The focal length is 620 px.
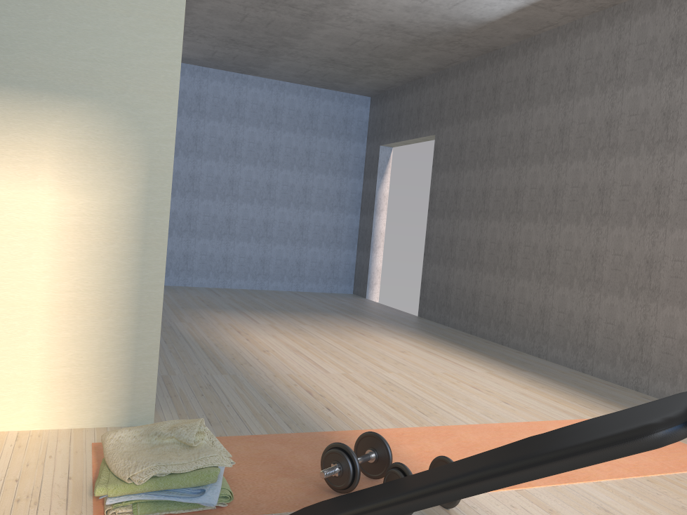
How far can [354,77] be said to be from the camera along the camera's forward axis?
7.62 m

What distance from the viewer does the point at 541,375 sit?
449 cm

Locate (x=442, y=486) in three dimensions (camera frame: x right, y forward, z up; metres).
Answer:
(0.19, 1.22, -0.45)

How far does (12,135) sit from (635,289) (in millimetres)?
3861

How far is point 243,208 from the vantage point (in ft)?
26.6

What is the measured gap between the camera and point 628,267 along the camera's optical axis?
4365 mm

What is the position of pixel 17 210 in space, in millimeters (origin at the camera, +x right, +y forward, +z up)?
(-1286, 2464, 184)

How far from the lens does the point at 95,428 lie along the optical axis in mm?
2632

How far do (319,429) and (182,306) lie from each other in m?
3.66

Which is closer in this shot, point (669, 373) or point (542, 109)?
point (669, 373)

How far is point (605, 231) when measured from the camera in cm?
458

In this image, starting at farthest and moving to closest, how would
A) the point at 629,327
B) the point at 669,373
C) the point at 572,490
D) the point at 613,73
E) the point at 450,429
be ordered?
the point at 613,73
the point at 629,327
the point at 669,373
the point at 450,429
the point at 572,490

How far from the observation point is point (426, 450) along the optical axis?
2711mm

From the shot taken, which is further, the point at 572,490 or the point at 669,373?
the point at 669,373

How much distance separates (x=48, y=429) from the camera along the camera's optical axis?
101 inches

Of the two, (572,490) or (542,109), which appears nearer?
(572,490)

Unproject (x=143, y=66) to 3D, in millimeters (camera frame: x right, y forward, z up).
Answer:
(-832, 2596, 796)

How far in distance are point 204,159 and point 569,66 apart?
15.1 ft

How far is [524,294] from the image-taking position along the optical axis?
5.38 m

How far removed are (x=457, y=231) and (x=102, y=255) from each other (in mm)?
4413

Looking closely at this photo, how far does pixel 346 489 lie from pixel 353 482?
4 cm

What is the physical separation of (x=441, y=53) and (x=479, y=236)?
1894 millimetres

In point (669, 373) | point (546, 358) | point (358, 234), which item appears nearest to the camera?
point (669, 373)
